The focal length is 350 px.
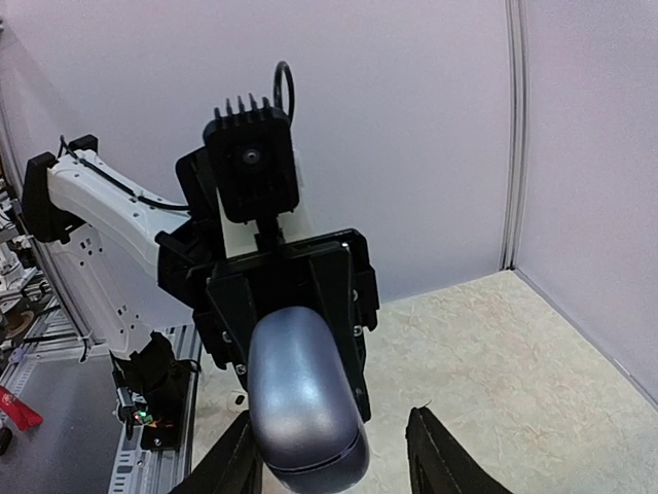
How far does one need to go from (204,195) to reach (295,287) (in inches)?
4.64

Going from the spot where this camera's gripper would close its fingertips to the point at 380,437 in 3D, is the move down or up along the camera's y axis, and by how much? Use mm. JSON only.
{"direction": "down", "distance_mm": 219}

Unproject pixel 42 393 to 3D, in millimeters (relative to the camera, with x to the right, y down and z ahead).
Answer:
(-621, 319, 530)

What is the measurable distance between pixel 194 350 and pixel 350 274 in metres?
0.596

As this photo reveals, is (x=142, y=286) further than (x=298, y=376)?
Yes

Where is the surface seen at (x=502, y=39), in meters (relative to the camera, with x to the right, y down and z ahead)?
(0.344, -0.413, 0.563)

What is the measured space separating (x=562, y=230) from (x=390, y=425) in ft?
1.614

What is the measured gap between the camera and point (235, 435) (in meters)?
0.076

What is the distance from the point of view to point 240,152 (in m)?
0.135

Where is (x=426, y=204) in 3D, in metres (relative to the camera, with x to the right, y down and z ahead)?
(0.194, -0.084, 0.693)

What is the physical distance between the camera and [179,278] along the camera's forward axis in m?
0.274

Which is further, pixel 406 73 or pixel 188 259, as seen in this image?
pixel 406 73

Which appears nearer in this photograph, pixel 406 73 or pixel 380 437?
pixel 380 437

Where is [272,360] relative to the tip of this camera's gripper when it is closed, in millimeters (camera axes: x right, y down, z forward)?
(-18, -19, 4)

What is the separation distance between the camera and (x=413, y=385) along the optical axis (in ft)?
1.705

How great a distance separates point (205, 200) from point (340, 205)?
1.410 ft

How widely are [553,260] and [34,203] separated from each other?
34.46 inches

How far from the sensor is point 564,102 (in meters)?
0.502

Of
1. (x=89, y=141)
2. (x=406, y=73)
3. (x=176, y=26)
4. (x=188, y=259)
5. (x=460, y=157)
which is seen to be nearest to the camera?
(x=188, y=259)

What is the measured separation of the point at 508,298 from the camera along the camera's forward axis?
0.665 m

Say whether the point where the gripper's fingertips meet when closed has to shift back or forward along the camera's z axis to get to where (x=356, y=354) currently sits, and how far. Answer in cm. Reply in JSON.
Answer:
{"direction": "forward", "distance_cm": 3.9}

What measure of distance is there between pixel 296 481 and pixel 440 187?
0.678 meters

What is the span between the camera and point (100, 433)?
0.458m

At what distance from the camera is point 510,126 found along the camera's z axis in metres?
0.651

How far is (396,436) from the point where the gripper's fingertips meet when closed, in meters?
0.419

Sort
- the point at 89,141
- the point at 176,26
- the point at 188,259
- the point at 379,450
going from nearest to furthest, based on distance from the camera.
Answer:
the point at 188,259 < the point at 89,141 < the point at 379,450 < the point at 176,26

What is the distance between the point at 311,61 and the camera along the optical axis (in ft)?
1.752
